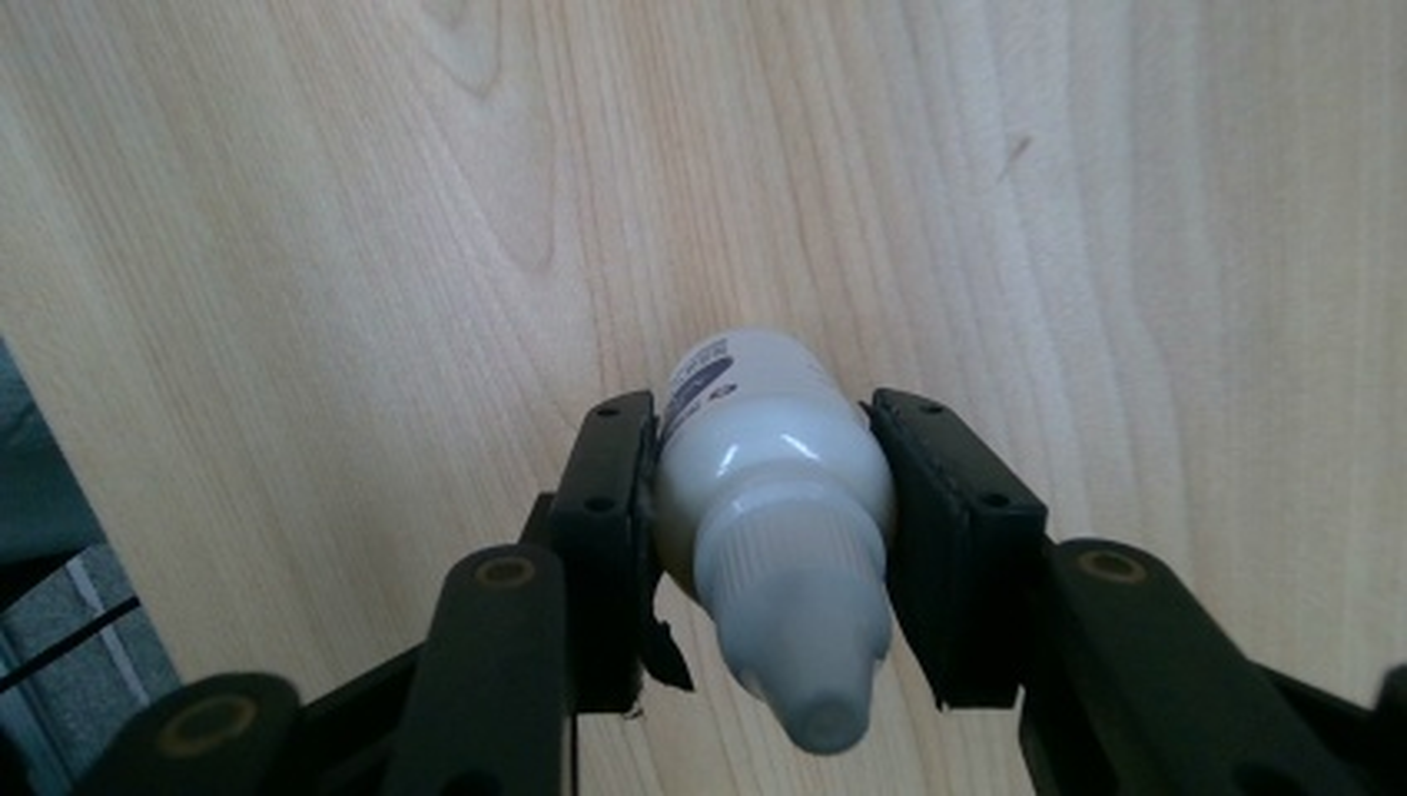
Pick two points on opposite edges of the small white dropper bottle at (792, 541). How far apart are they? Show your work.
Actual size ≈ 2.5 cm
Opposite edges: (660, 538), (886, 544)
Size in the image = √((886 - 660)² + (544 - 538)²) = 226 px
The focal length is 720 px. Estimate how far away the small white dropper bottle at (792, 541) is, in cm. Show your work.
Depth = focal length · actual size / size in the image = 720 · 2.5 / 226 = 8.0 cm
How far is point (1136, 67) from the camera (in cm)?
14.3
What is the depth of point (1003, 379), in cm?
15.9
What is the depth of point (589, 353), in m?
0.157
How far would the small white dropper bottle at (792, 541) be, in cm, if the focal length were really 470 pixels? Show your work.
Depth = focal length · actual size / size in the image = 470 · 2.5 / 226 = 5.2 cm
